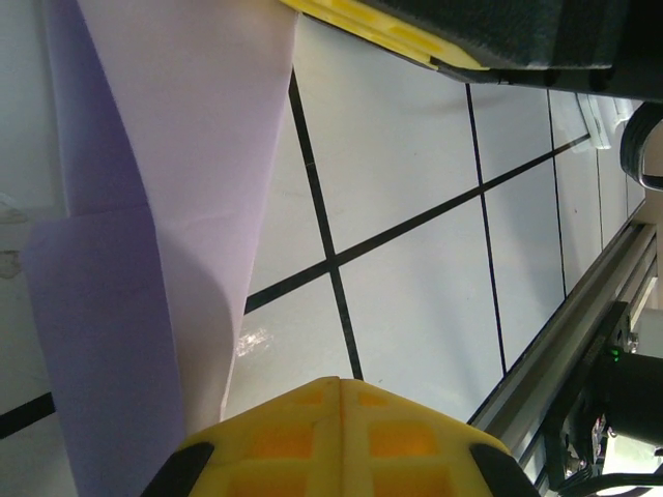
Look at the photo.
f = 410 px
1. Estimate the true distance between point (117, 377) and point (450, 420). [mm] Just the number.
65
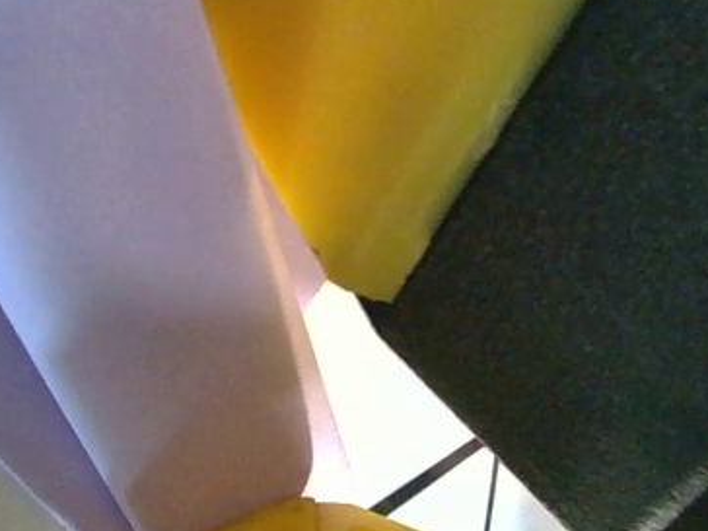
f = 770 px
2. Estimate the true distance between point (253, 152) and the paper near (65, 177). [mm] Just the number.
18
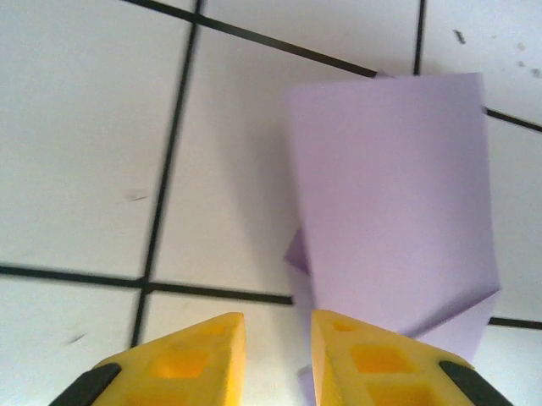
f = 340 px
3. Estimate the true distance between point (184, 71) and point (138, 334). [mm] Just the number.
95
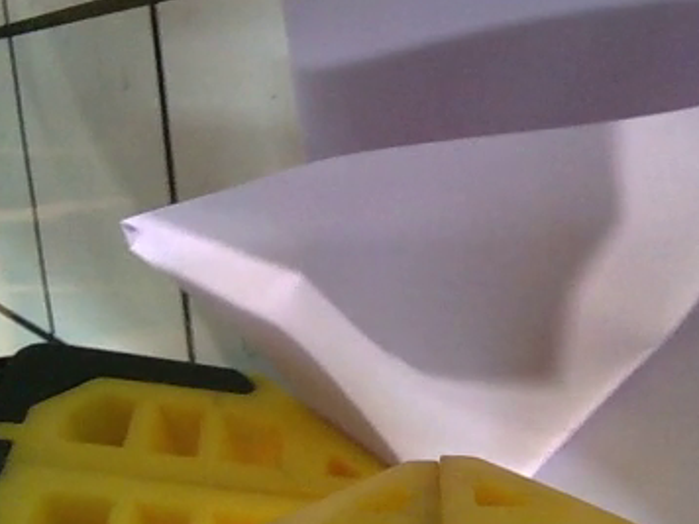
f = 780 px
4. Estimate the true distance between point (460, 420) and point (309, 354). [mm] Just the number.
25
